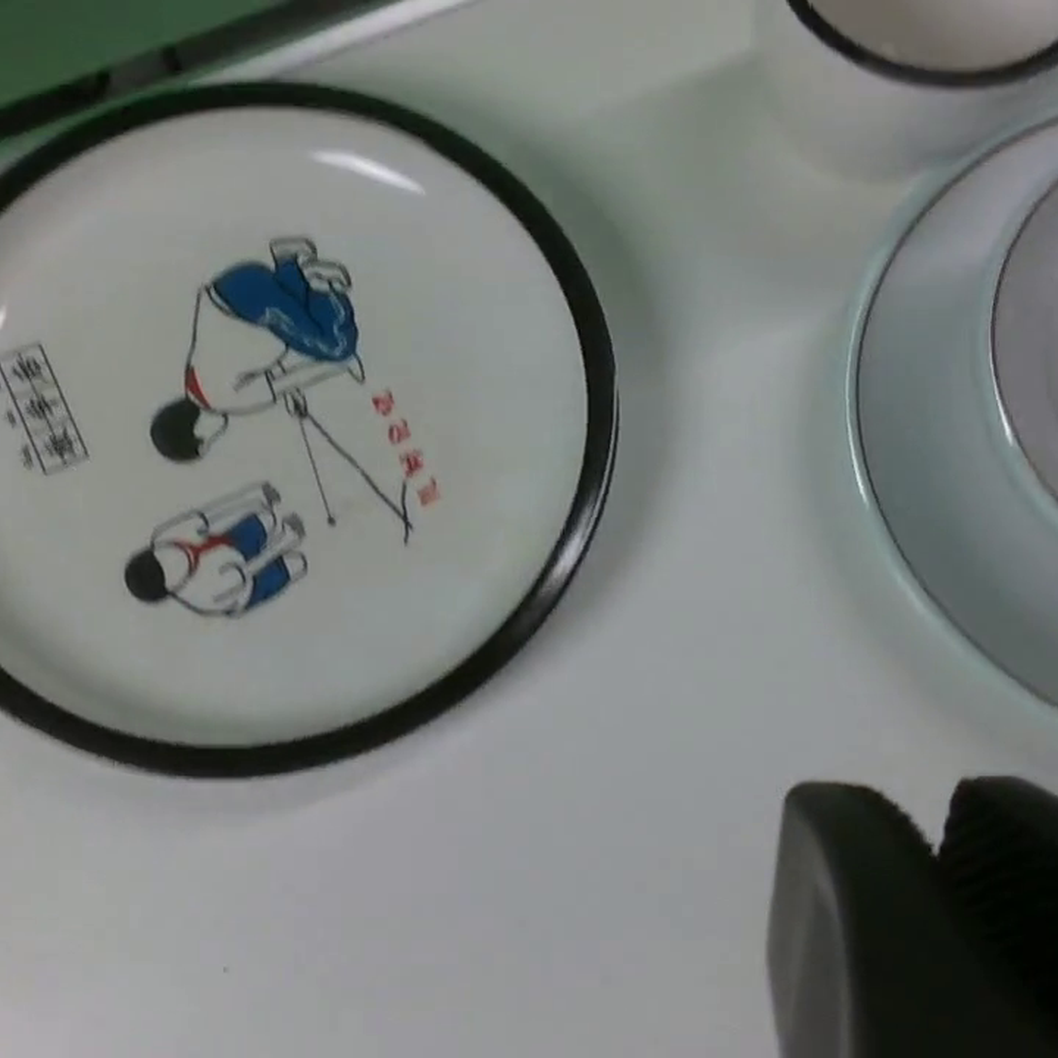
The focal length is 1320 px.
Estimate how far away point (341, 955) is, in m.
0.318
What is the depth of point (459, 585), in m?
0.332
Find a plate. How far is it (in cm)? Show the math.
Location: (241, 416)
Opposite edges: (240, 85), (240, 776)
Apparent size = 776 - 85 = 691 px
Real size ≈ 18.2 cm
Depth = focal length * real size / apparent size = 1320 * 18.2 / 691 = 34.8 cm
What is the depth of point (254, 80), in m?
0.355
